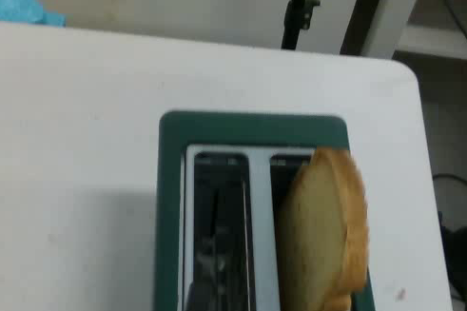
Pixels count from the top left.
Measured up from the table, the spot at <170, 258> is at 6.5 inches.
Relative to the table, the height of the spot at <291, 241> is 5.5 inches.
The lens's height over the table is 18.8 inches.
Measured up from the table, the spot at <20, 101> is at 0.0 inches.
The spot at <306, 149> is 6.7 inches above the table.
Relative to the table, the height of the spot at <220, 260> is 2.9 inches.
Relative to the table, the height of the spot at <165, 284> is 6.5 inches.
